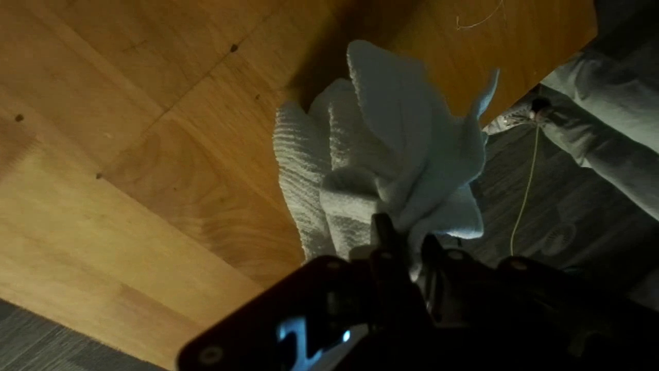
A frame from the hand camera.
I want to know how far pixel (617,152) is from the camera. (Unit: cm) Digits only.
117.3
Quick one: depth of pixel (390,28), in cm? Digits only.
33.0
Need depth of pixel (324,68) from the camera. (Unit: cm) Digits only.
32.9
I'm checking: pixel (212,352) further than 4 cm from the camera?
Yes
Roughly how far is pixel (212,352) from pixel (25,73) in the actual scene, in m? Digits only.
0.287
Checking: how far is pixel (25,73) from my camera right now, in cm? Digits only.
26.6
